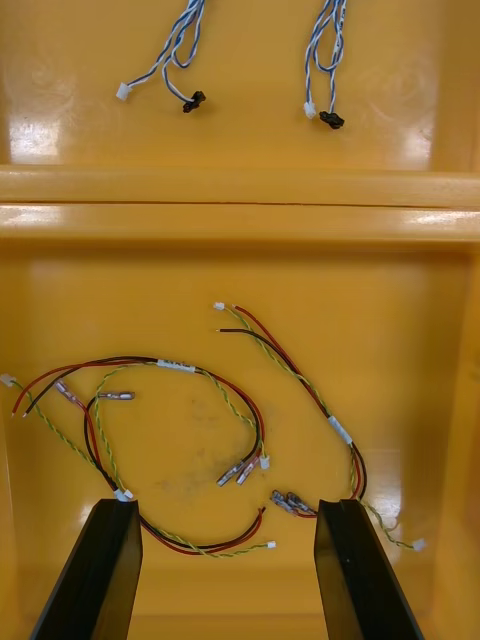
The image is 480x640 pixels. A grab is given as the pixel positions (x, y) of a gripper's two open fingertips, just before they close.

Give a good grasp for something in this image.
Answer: [[316, 143], [343, 100]]

